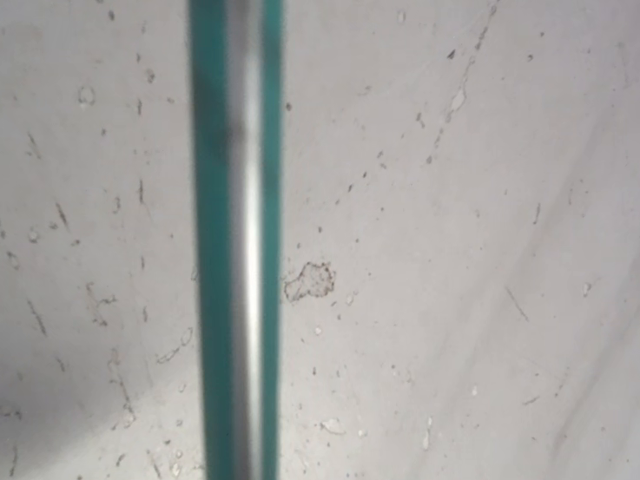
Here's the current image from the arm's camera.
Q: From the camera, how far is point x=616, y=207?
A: 20.7 cm
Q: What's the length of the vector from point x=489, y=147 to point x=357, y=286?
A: 5.6 cm
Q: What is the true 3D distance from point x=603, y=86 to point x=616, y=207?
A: 3.6 cm
